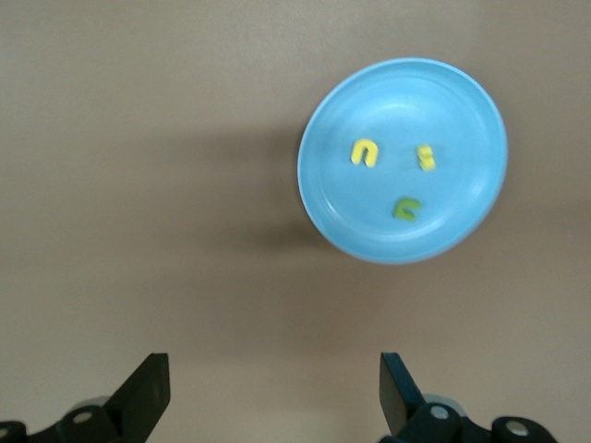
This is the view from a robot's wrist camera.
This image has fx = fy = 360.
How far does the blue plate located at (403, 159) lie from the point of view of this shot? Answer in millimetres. Its depth is about 353 mm.
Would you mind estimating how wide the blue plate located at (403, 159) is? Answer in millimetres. Something like 197 mm.
